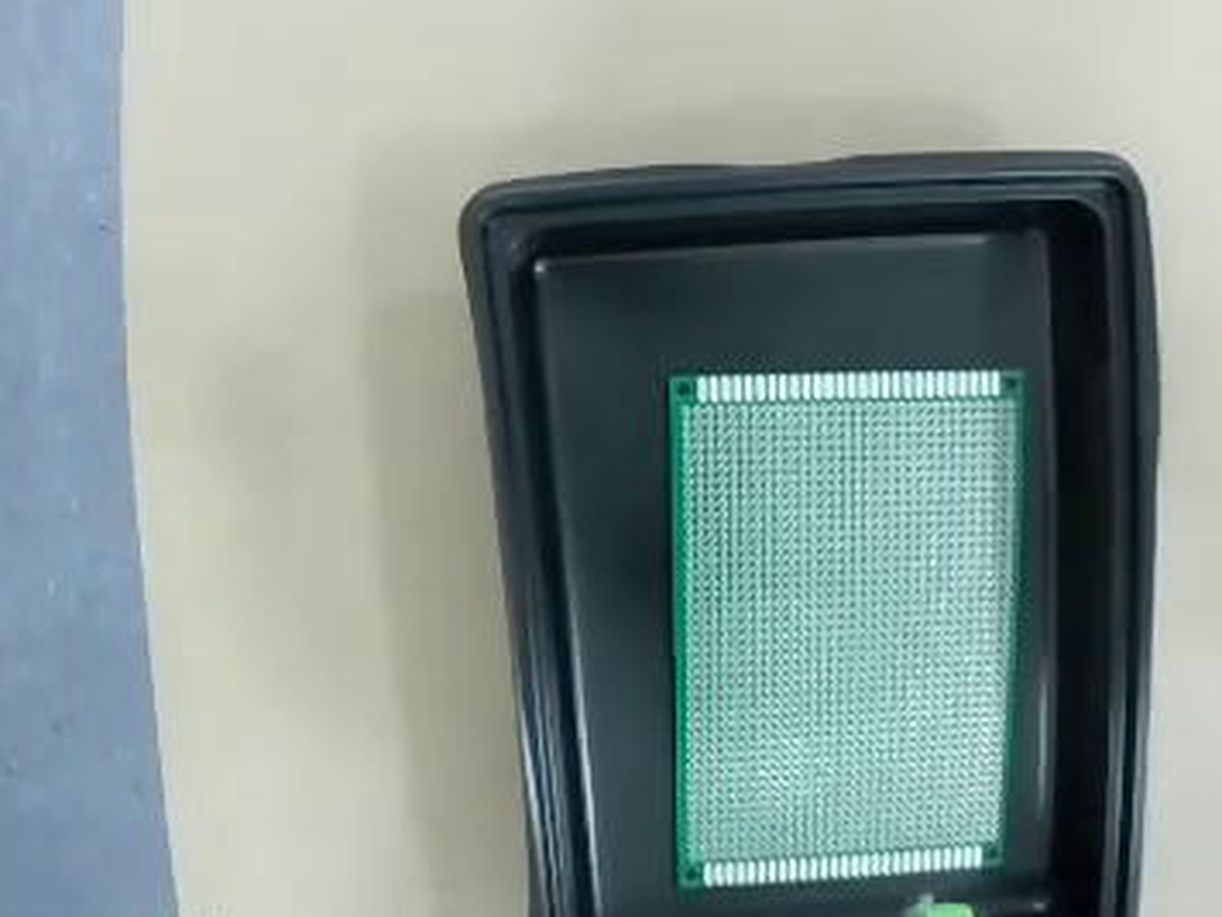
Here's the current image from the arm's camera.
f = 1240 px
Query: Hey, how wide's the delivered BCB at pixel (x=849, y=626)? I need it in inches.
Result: 3.1 in.
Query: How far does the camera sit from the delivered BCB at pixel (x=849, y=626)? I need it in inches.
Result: 10.7 in.
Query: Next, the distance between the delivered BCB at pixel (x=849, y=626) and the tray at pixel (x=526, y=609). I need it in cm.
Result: 7.7 cm.
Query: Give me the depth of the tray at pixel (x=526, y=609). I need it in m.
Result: 0.241 m.
